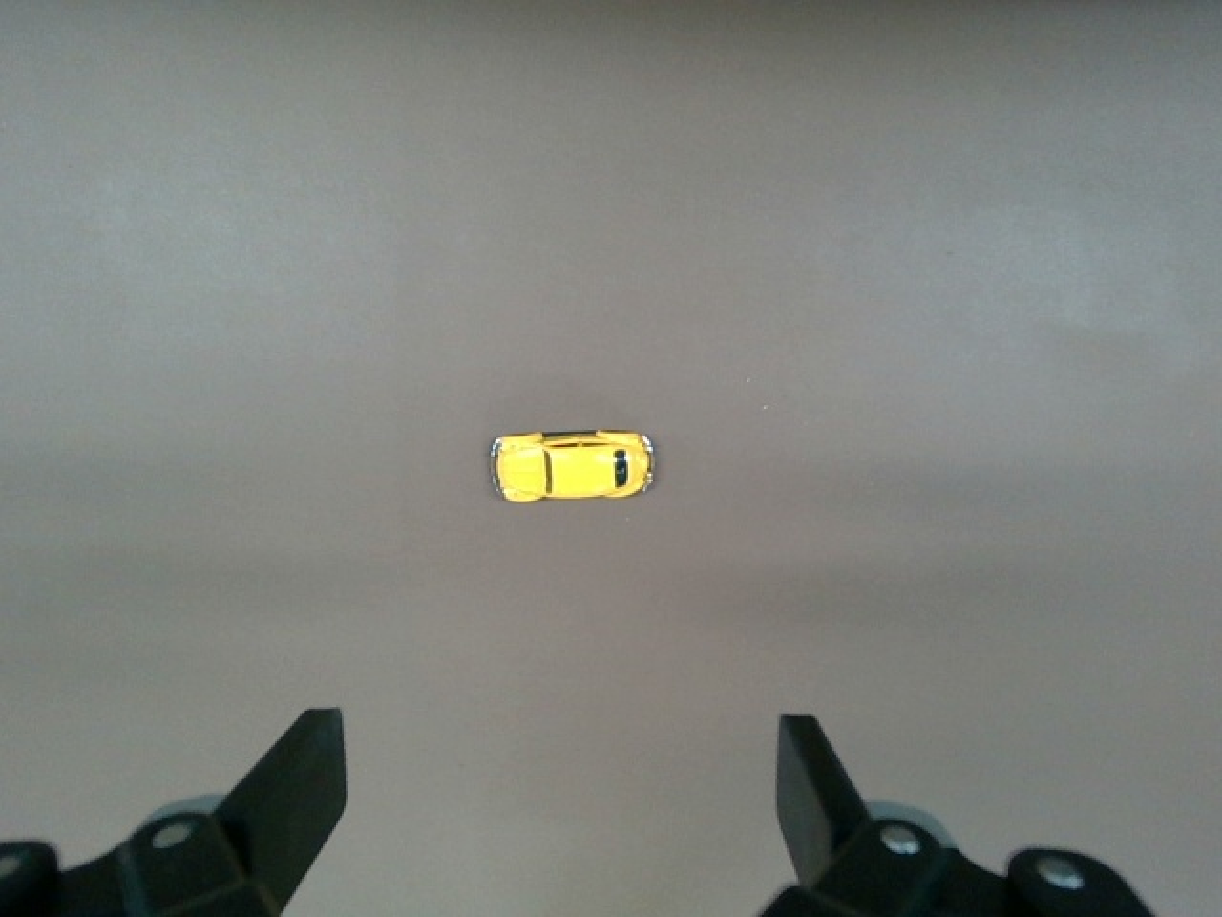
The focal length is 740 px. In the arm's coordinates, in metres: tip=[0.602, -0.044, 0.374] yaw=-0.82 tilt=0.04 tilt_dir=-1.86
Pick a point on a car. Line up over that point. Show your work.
Car: pixel (575, 469)
Spot straight below the gripper: (584, 475)
Gap right in the image ≈ -0.006 m
Gap up in the image ≈ 0.005 m
Image right, in the arm's axes = (cos(yaw), sin(yaw)) = (cos(-0.82), sin(-0.82)) = (0.682, -0.731)
Image up, in the arm's axes = (-sin(yaw), cos(yaw)) = (0.731, 0.682)
Move = gap right × image right + gap up × image up = -0.006 × (0.682, -0.731) + 0.005 × (0.731, 0.682) = (0.000, 0.008) m
Goal = tip + move = (0.602, -0.044) + (0.000, 0.008) = (0.602, -0.036) m
Length of the move = √(0.000² + 0.008²) = 0.008 m
Lined up before moving (within 0.02 m)? 0.008 < 0.02, so yes
